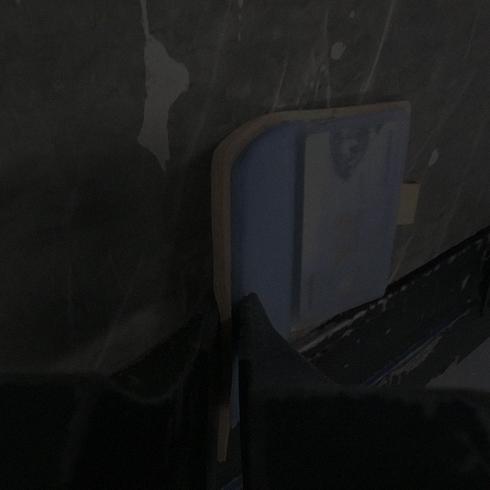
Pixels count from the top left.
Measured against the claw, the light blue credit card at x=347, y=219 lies right.
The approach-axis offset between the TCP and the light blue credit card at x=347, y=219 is 57 millimetres.
